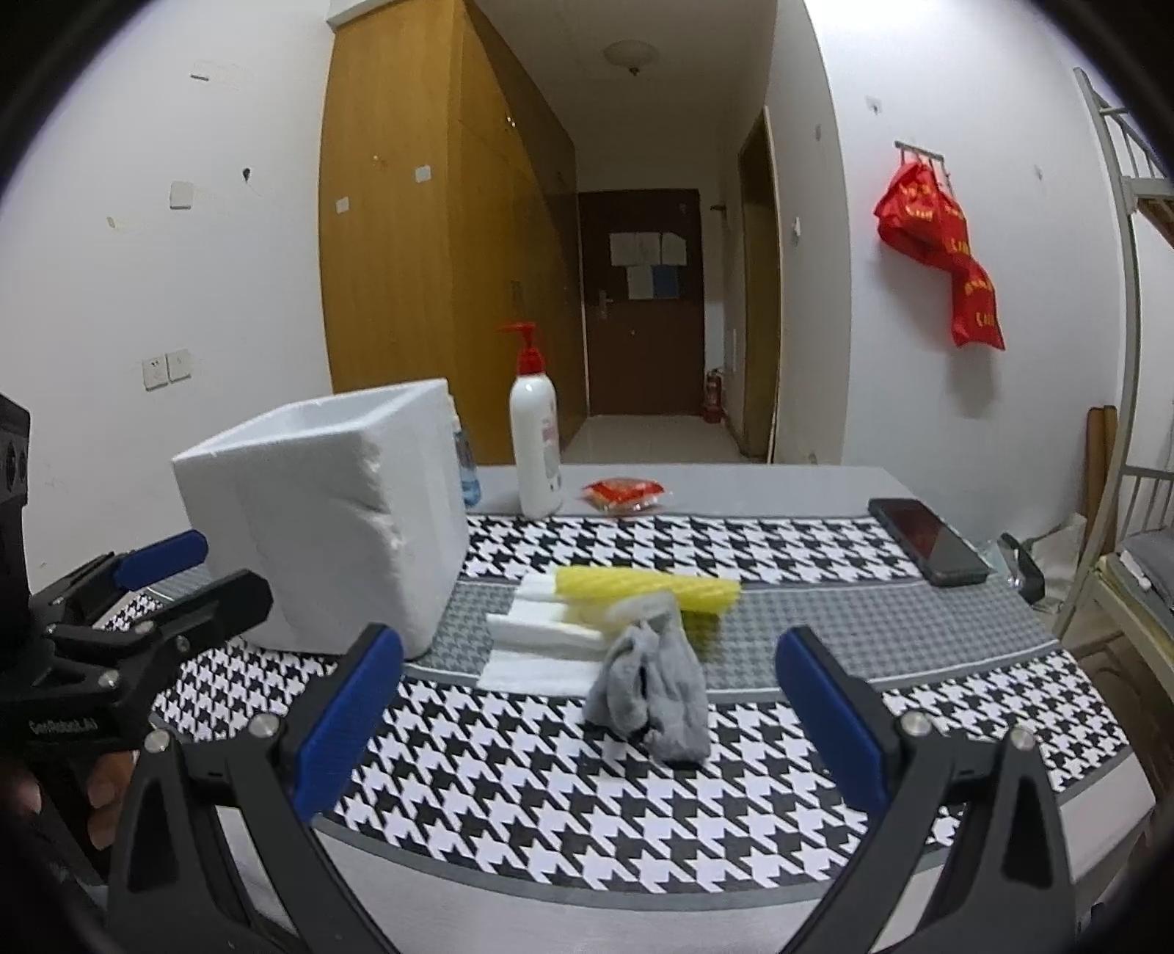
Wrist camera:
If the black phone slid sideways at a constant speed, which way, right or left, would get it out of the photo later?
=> left
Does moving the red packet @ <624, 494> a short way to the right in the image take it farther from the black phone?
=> no
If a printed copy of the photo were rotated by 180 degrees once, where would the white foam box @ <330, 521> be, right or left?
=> right
